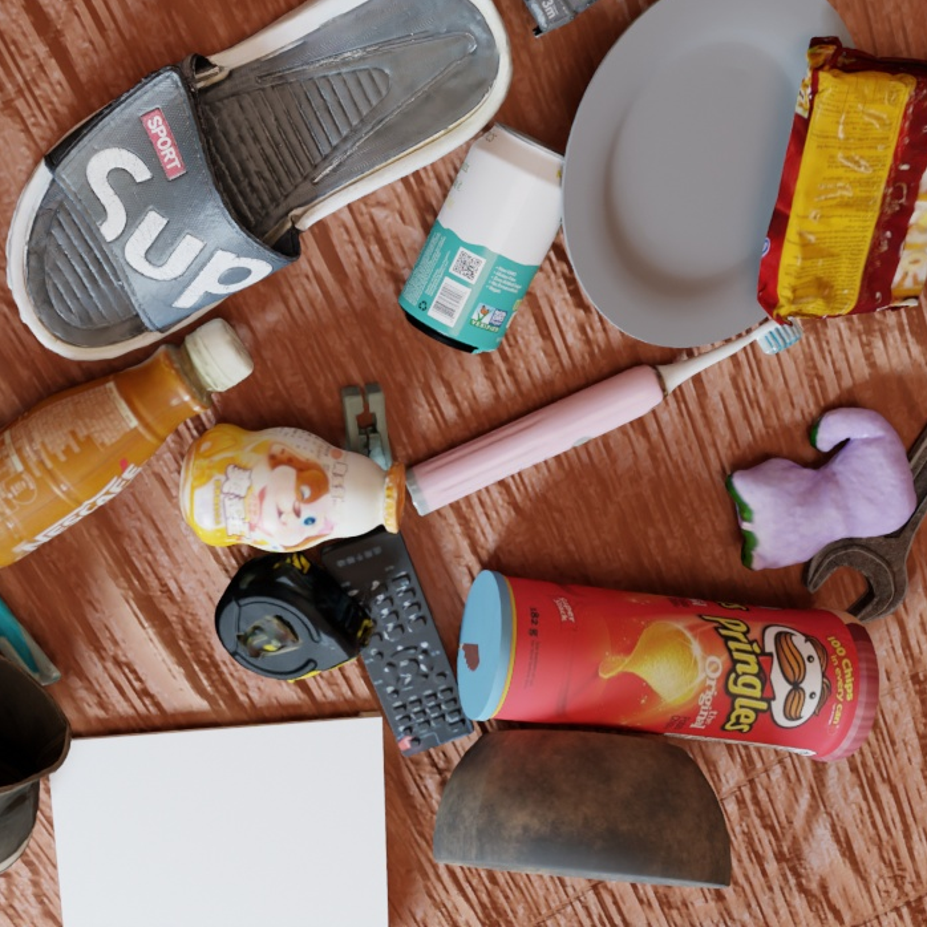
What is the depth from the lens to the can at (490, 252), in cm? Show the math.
Opposite edges: (535, 142), (440, 342)
Physical size across the line of sight ≈ 10.6 cm
Size in pixels = √((535 − 440)² + (342 − 142)²) = 221 px
Focal length ≈ 1220 px
Distance from the camera = focal length × physical size ÷ size in pixels = 1220 × 10.6 ÷ 221 = 58.5 cm
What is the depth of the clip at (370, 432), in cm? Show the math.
Opposite edges: (368, 383), (381, 469)
Physical size across the line of sight ≈ 4.6 cm
Size in pixels = √((381 − 368)² + (469 − 383)²) = 87 px
Distance from the camera = focal length × physical size ÷ size in pixels = 1220 × 4.6 ÷ 87 = 64.5 cm
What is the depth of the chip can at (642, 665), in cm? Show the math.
Opposite edges: (458, 644), (878, 692)
Physical size across the line of sight ≈ 23.5 cm
Size in pixels = √((878 − 458)² + (692 − 644)²) = 423 px
Distance from the camera = focal length × physical size ÷ size in pixels = 1220 × 23.5 ÷ 423 = 67.8 cm
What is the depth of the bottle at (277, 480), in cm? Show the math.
Opposite edges: (179, 483), (402, 497)
Physical size across the line of sight ≈ 11.2 cm
Size in pixels = √((402 − 179)² + (497 − 483)²) = 223 px
Distance from the camera = focal length × physical size ÷ size in pixels = 1220 × 11.2 ÷ 223 = 61.3 cm
